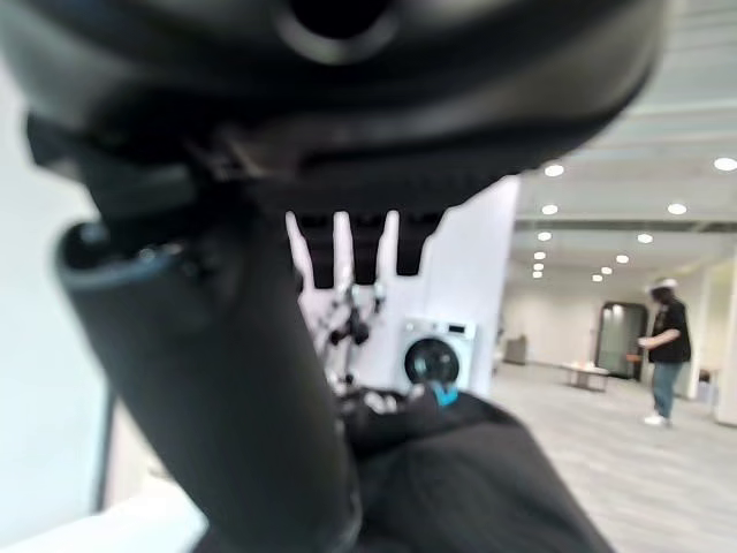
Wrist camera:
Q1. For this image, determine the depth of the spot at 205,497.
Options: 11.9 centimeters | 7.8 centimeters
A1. 7.8 centimeters

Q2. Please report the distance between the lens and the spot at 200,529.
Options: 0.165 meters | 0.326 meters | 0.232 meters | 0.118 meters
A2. 0.232 meters

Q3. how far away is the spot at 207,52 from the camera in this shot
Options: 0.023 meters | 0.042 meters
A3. 0.042 meters

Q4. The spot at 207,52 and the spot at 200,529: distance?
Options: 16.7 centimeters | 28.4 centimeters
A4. 28.4 centimeters

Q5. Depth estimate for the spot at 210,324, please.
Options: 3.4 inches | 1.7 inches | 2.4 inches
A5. 2.4 inches

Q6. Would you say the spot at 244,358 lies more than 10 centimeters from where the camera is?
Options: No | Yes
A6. No

